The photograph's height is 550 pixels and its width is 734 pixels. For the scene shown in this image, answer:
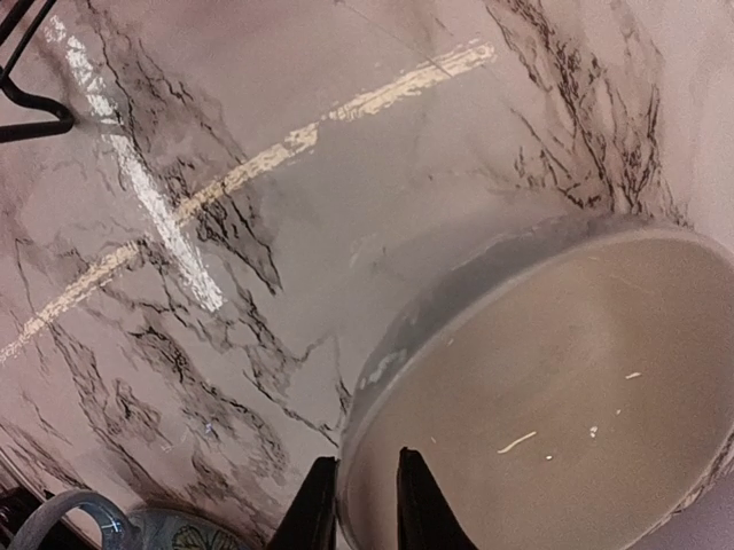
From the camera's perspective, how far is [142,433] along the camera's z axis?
14.4cm

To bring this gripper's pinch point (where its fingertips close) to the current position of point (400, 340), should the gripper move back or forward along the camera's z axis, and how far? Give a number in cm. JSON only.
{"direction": "forward", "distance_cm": 3.7}

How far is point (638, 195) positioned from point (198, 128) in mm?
153

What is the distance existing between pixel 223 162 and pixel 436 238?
0.070 meters

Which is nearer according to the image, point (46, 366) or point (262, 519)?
point (46, 366)

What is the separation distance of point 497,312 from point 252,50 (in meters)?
0.111

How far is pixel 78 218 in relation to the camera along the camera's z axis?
0.378ft

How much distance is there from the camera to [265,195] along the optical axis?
0.381ft

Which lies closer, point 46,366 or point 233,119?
point 233,119

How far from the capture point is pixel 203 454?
0.482 ft

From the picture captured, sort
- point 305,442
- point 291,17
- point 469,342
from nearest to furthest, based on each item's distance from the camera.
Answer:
point 291,17
point 469,342
point 305,442

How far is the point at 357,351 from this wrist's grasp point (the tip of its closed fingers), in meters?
0.046

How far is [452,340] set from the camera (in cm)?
12.1

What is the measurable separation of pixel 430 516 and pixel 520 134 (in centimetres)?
10.8

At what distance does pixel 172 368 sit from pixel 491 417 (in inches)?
4.63

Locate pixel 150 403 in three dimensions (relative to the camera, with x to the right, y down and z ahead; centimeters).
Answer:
(-8.4, 5.3, 13.9)

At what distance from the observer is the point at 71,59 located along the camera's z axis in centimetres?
9.8

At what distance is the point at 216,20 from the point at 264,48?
19mm

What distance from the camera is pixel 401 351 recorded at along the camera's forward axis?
0.426 ft

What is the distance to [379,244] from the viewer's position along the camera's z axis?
122 millimetres

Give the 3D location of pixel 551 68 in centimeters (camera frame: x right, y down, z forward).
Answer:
(6.2, -6.6, 10.6)

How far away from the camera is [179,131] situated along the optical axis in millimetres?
109

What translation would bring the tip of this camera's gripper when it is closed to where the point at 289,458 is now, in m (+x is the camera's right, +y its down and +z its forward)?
(-0.030, 0.025, 0.054)

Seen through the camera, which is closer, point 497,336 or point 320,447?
point 497,336

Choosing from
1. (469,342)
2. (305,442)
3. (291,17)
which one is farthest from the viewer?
(305,442)

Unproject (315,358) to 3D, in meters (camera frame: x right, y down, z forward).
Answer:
(-0.014, 0.030, 0.133)

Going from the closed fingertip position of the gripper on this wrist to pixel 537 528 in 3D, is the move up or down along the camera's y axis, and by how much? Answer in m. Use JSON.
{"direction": "down", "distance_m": 0.047}
